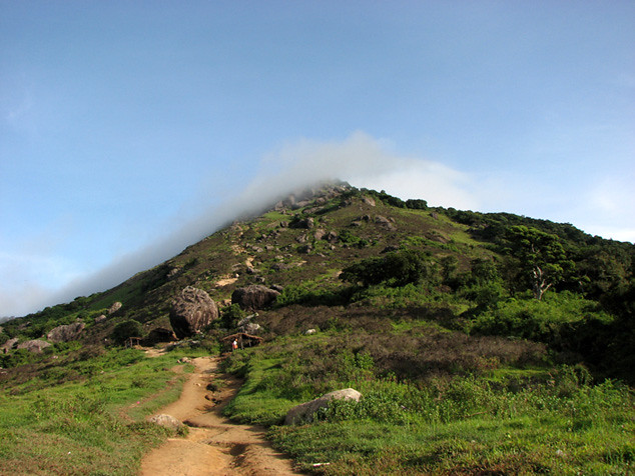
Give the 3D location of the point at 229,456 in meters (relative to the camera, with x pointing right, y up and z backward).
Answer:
(-2.33, -5.83, -10.11)

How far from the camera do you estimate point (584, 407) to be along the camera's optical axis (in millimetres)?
8297

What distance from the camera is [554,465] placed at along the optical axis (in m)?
5.14

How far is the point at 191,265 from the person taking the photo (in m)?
78.7

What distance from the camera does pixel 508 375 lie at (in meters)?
14.9

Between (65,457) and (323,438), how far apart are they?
552 cm

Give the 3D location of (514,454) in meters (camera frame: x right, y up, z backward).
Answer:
(2.99, -3.29, -5.77)

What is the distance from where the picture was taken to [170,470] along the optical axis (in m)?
8.67

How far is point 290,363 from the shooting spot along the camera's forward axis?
20.9 meters

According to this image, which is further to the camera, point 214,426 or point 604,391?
point 214,426

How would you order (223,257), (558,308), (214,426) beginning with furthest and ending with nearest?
(223,257), (558,308), (214,426)

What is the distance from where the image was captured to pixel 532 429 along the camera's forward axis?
23.6ft

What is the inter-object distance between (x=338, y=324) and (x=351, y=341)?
368 inches

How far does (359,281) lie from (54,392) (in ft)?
117

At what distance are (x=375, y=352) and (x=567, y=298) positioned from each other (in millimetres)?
23579

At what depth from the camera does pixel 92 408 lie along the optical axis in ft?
37.7

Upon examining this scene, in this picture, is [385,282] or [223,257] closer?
[385,282]

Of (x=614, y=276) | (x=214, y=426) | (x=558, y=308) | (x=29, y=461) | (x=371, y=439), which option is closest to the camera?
(x=29, y=461)

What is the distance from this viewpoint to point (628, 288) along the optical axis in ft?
65.4

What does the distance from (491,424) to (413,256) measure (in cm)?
3946

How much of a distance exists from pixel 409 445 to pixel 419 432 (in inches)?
51.3

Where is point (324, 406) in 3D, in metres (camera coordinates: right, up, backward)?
(0.20, -5.20, -11.70)

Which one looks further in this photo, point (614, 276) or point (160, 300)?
point (160, 300)
